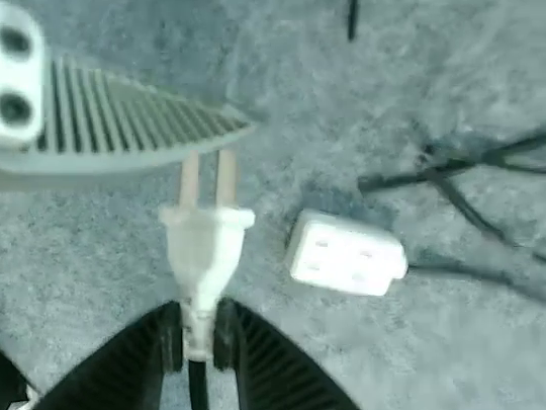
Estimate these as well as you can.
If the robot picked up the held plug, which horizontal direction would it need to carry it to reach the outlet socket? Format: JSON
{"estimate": "right"}
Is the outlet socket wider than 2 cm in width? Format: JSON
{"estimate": true}
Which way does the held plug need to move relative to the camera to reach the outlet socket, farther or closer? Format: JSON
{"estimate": "farther"}
